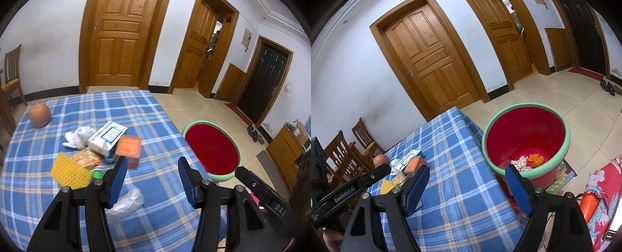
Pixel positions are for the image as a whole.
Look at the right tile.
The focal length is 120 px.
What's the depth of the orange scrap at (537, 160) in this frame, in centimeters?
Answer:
41.4cm
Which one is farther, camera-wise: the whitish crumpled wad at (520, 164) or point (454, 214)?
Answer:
the whitish crumpled wad at (520, 164)
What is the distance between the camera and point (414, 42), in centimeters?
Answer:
121.4cm
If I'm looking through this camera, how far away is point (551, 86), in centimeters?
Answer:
129.6cm
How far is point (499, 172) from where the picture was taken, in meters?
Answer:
0.245m
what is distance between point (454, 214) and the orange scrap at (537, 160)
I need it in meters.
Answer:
0.389m
